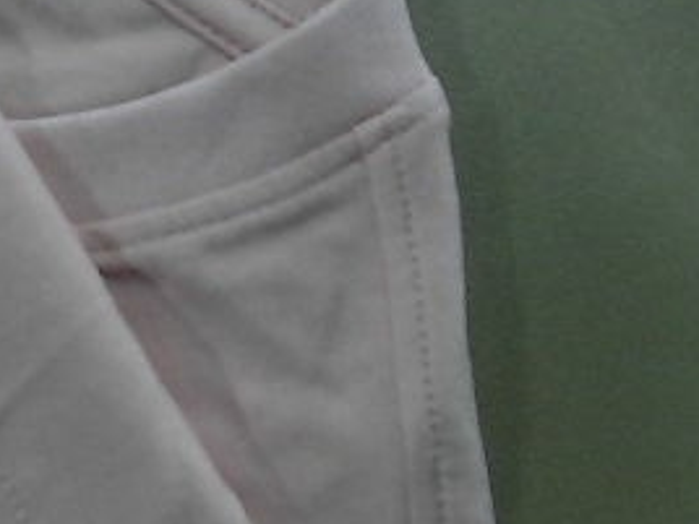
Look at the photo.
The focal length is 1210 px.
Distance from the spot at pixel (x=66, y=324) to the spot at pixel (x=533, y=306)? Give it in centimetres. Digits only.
6.6
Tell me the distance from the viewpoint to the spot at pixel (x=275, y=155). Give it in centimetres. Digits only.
17.1
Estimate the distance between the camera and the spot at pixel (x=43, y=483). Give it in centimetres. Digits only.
16.7
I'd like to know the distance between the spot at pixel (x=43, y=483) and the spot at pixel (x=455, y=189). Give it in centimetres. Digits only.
7.1
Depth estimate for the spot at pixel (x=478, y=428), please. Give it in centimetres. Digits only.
17.2
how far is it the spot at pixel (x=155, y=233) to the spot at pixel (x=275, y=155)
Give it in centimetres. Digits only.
2.0
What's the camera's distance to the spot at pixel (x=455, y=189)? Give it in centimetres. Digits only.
17.2
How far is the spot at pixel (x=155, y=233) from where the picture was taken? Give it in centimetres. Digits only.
17.0
